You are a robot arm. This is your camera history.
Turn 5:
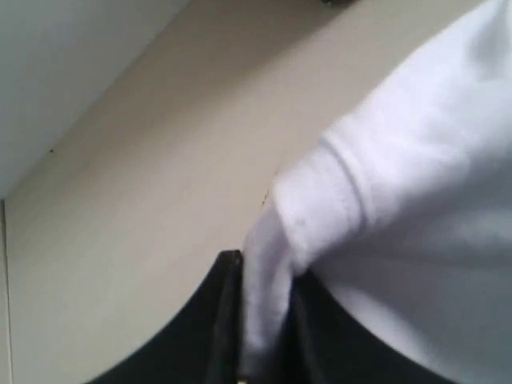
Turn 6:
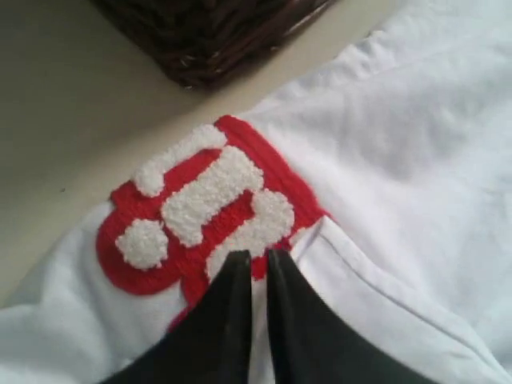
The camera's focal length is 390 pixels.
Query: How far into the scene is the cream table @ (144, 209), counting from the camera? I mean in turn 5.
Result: 17.1 inches.
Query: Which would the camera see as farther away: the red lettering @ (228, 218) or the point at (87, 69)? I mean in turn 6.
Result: The point at (87, 69).
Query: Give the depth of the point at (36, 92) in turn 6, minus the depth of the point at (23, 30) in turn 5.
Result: -10.4 inches.
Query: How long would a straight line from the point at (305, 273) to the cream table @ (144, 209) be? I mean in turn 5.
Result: 14.3 inches.
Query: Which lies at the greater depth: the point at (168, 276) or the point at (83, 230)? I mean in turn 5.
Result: The point at (83, 230).
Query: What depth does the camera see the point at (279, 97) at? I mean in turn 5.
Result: 15.4 inches.
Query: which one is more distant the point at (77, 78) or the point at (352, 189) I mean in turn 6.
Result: The point at (77, 78).
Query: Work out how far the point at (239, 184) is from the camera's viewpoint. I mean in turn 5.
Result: 14.7 inches.
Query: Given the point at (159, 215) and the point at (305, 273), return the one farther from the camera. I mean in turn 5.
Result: The point at (159, 215).
